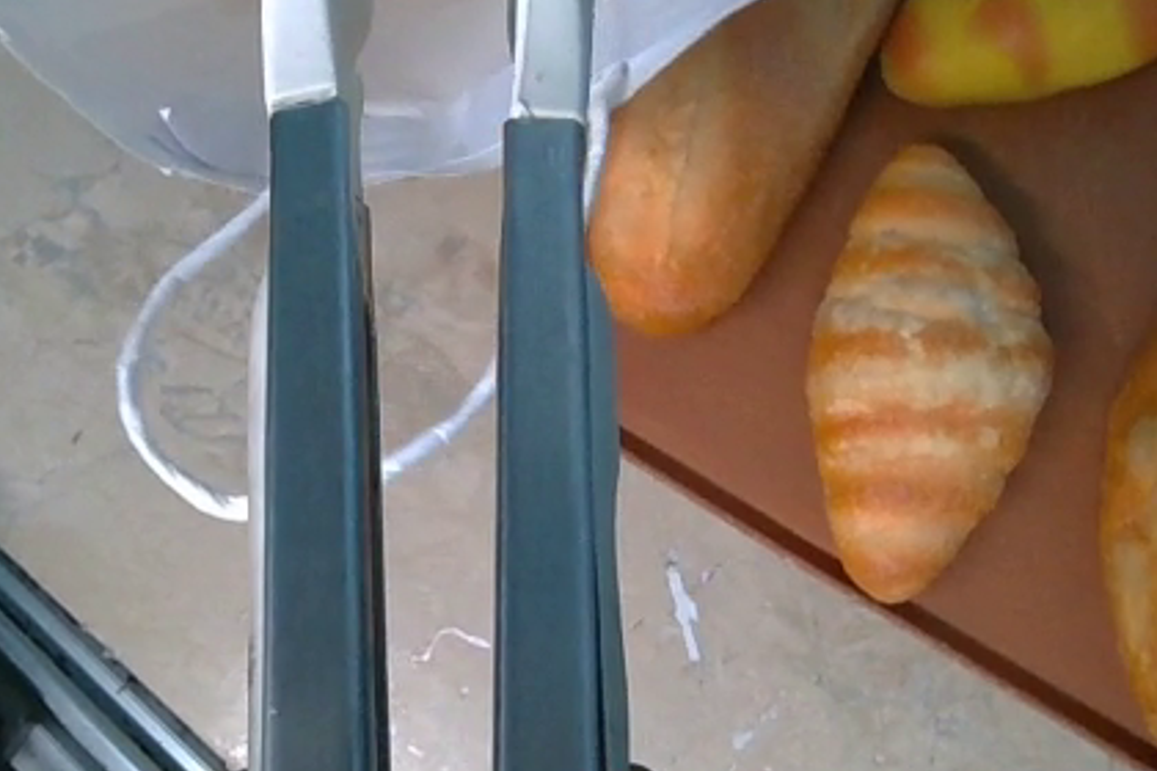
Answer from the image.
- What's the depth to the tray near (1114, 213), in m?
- Maybe 0.338 metres.
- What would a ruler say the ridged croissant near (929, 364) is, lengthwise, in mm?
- It's 120 millimetres long.
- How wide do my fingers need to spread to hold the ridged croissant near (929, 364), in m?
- About 0.066 metres across.
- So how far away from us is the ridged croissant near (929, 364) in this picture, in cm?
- 30.7 centimetres, roughly.
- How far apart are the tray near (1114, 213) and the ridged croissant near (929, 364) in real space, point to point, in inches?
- approx 3.7 inches
